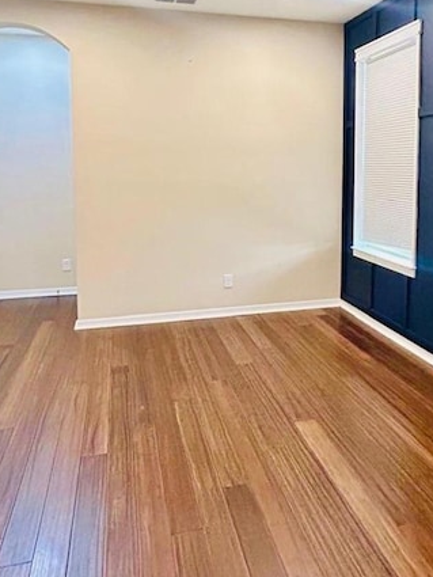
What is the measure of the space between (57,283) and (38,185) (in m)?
1.08

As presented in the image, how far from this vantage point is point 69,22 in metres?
3.68

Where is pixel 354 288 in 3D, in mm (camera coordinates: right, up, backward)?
(1299, 37, -4539)

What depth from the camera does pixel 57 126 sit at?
16.6 ft

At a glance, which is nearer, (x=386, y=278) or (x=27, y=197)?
(x=386, y=278)

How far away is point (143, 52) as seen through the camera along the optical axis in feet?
12.7

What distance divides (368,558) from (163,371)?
1.84m

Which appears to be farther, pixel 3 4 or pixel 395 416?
pixel 3 4

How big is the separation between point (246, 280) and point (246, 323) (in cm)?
44

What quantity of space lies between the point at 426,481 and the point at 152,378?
5.72 feet

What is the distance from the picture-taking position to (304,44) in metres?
4.12

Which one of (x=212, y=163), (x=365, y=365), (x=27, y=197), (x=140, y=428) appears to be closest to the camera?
(x=140, y=428)

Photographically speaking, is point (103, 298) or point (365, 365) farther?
point (103, 298)

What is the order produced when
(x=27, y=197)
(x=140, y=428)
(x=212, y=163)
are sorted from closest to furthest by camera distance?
(x=140, y=428) < (x=212, y=163) < (x=27, y=197)

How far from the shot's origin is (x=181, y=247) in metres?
4.36

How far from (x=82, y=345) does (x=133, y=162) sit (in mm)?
1540

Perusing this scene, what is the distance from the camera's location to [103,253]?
4.21 m

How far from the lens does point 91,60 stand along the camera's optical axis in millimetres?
3787

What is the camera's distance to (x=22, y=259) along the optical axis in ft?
17.5

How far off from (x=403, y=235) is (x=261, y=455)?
209 centimetres

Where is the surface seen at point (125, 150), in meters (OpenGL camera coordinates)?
(-0.77, 1.20, -4.04)

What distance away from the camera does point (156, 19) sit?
3.82m

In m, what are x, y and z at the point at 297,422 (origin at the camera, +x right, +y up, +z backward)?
(0.45, -0.69, -2.77)
